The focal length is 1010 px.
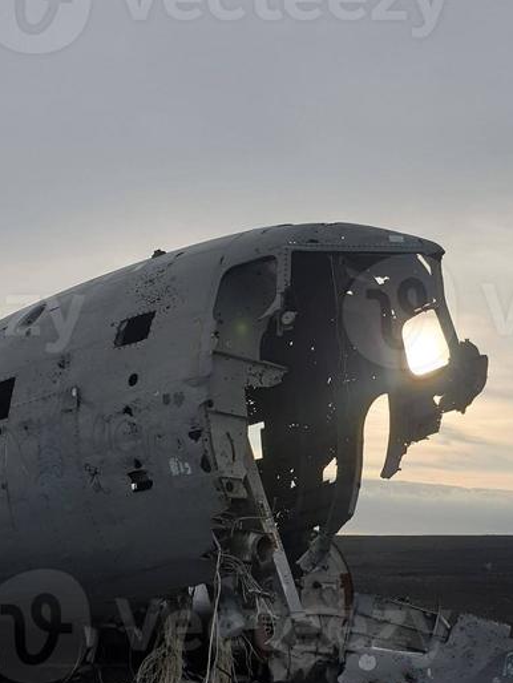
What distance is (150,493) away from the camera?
1073 cm

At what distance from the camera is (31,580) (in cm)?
1205

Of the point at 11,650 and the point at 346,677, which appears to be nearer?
the point at 346,677

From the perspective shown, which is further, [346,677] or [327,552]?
[327,552]

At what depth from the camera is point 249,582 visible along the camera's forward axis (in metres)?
10.6

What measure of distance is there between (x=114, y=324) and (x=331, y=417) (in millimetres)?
3894

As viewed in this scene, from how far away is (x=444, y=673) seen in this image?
9.69 metres

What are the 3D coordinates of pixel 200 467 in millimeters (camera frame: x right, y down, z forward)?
(-567, 1281, 10334)

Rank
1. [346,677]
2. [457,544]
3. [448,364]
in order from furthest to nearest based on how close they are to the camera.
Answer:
[457,544]
[448,364]
[346,677]

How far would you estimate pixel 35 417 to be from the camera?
12.0 m

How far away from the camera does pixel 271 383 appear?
37.4 feet

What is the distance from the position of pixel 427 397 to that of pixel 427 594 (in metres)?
19.5

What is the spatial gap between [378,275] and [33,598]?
593cm

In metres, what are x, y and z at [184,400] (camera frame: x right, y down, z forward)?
(-0.75, 0.62, 10.59)

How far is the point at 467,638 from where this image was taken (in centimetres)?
995

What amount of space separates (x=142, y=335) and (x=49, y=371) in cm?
143

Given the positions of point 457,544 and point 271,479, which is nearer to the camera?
point 271,479

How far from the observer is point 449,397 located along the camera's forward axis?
13.0 m

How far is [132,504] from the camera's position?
10.9 metres

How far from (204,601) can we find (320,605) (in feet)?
5.09

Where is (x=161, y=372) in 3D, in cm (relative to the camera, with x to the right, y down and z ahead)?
(-101, 34, 1096)

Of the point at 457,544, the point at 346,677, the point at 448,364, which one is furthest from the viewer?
the point at 457,544

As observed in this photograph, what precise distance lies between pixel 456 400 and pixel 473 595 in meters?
19.6
